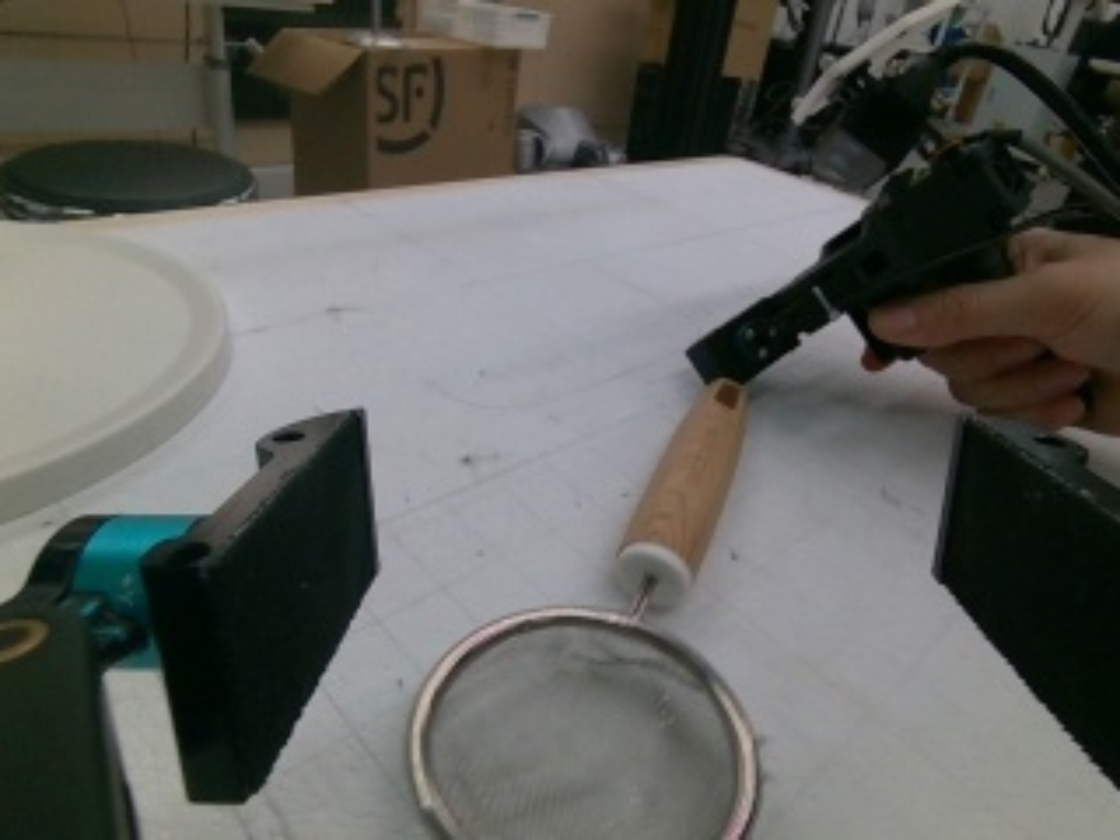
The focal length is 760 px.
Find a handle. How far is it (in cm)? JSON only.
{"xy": [670, 533], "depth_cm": 20.5}
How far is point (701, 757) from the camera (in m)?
0.169
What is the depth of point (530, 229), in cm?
45.2
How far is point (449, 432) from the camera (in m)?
0.263
